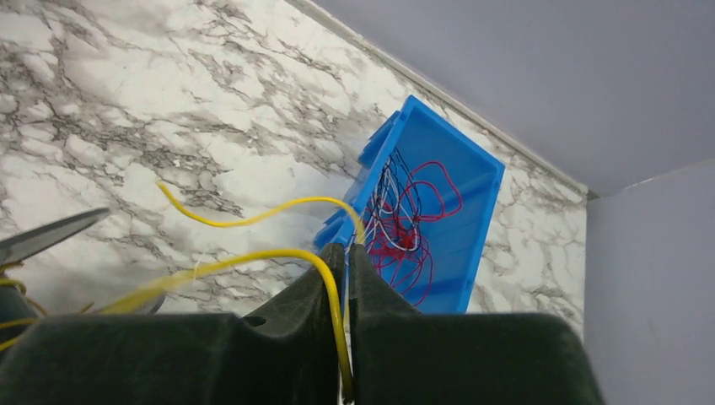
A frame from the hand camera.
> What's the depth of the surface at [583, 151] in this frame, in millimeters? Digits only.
650
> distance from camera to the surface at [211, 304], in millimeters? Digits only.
369
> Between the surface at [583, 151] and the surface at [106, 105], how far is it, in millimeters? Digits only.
721
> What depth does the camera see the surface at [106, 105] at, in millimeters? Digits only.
385
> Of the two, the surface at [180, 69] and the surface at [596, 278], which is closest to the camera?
surface at [180, 69]
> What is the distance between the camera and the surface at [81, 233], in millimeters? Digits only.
340
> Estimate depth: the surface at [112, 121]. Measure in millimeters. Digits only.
382
